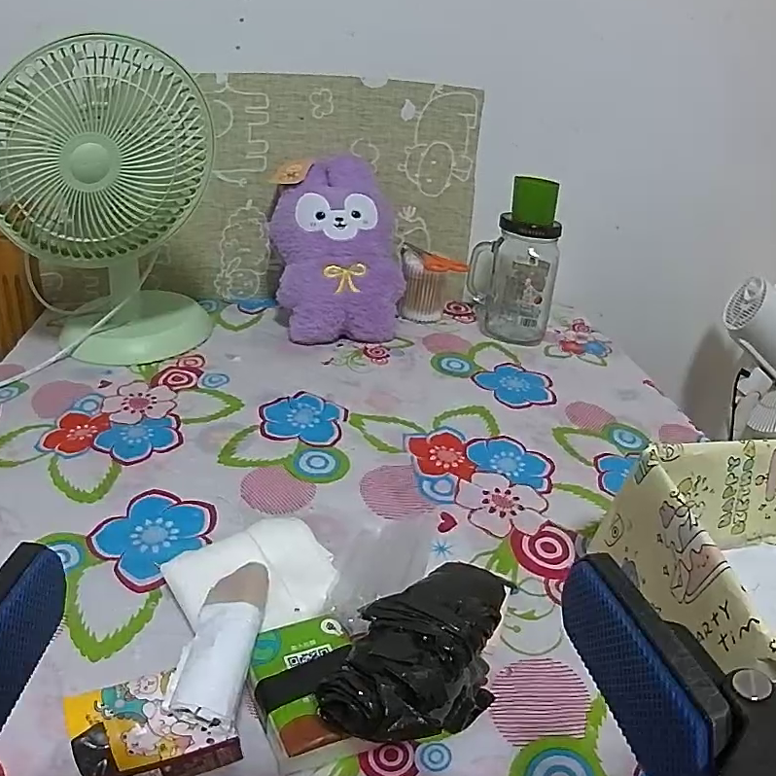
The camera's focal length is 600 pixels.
closer one? the purple plush toy at [344, 283] / the green fan at [96, 134] the green fan
What's the 3D distance the green fan at [96, 134] to the purple plush toy at [344, 283]? about 29.9 centimetres
I'm curious how wide the purple plush toy at [344, 283] is. about 12.3 centimetres
